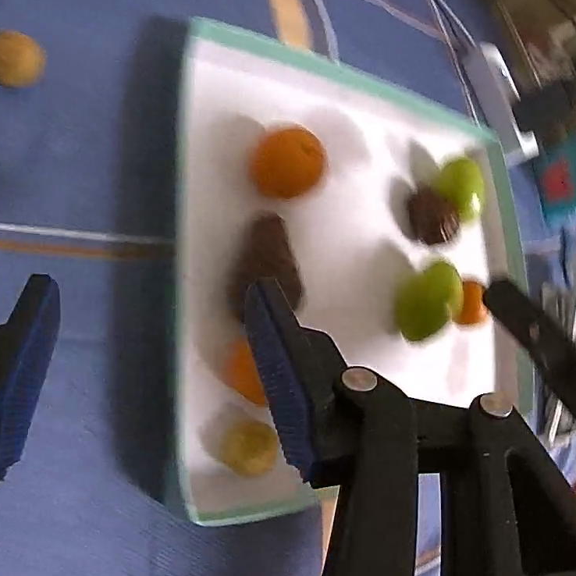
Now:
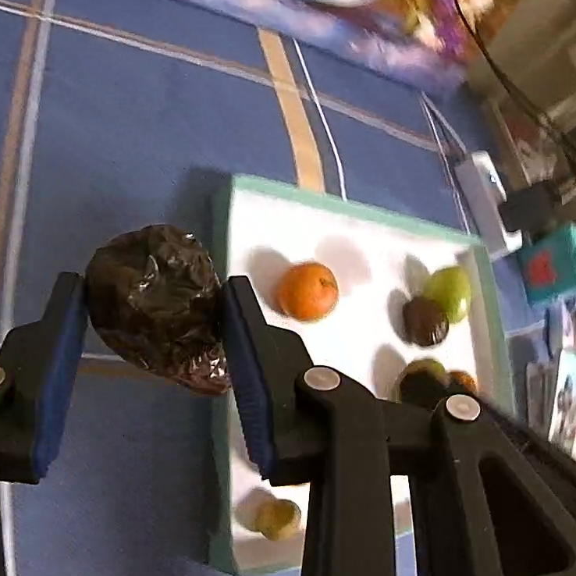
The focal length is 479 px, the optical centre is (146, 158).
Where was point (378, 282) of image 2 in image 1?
[378, 166]
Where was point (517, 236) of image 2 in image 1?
[532, 139]
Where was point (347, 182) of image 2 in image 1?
[339, 46]
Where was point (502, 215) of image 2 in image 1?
[515, 115]
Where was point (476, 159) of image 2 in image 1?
[487, 54]
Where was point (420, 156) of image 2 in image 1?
[424, 41]
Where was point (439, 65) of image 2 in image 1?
out of view
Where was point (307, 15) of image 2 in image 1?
out of view
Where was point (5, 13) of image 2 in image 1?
out of view
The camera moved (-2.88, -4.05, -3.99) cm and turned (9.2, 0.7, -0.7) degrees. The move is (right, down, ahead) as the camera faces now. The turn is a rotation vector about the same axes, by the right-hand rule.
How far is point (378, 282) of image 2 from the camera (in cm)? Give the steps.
In image 1: (378, 166)
Lens distortion: too large to triangulate
Depth ≈ 32.1 cm
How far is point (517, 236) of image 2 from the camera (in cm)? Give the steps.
In image 1: (532, 139)
Lens distortion: too large to triangulate
Depth ≈ 40.3 cm
